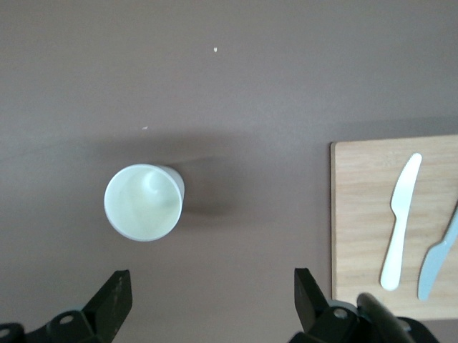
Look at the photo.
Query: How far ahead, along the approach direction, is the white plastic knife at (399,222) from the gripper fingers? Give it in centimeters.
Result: 17.3
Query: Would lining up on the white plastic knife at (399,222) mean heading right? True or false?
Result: true
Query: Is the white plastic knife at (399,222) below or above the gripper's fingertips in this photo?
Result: above
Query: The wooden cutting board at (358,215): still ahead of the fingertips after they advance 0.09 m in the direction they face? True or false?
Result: true
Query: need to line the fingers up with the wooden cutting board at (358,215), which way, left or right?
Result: right
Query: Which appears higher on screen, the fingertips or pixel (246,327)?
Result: the fingertips
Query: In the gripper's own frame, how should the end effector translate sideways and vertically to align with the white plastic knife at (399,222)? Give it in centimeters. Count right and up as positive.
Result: 22.2, -2.3
